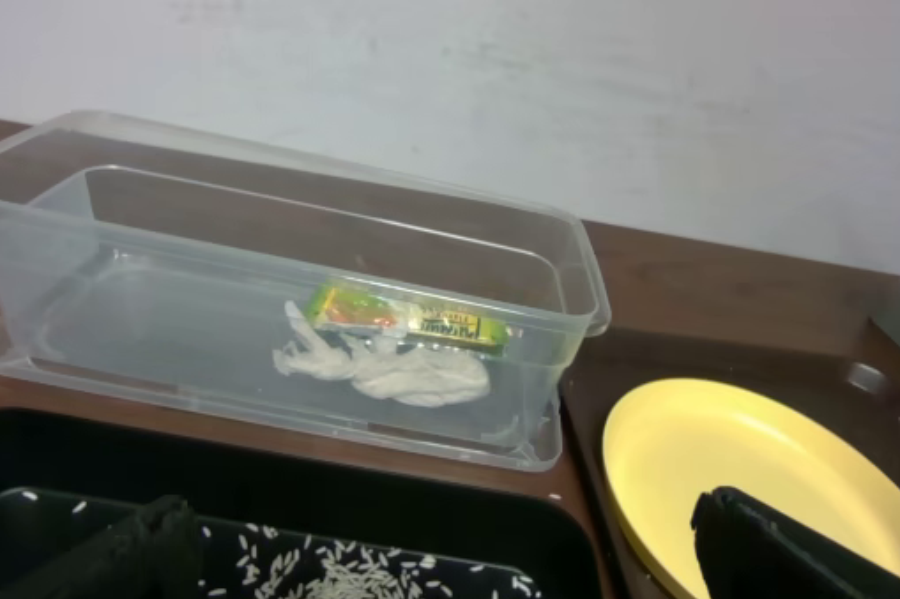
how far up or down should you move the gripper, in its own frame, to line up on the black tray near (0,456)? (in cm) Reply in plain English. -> It's 8.3 cm down.
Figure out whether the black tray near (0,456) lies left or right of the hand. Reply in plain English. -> For the black tray near (0,456), it's left.
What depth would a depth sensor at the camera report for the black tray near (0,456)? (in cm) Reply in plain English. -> Estimated at 23.6 cm.
